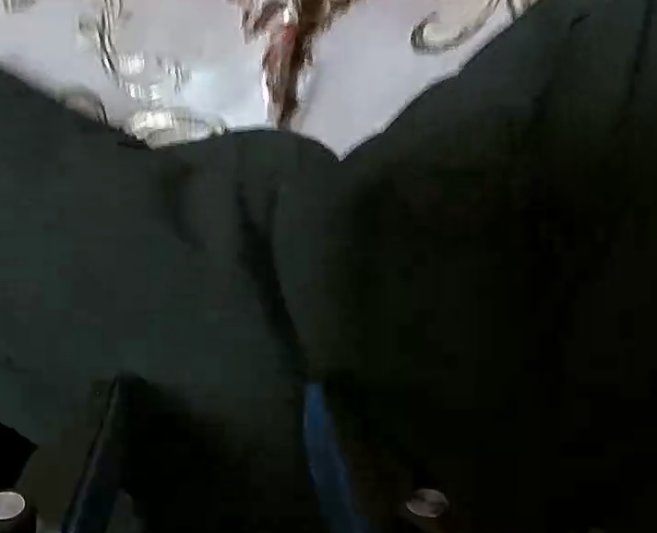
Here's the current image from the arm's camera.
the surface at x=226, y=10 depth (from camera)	0.251 m
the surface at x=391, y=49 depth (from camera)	0.184 m
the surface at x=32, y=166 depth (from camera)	0.161 m
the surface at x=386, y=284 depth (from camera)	0.113 m
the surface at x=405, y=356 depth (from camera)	0.108 m
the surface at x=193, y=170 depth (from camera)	0.150 m
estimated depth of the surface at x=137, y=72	0.240 m
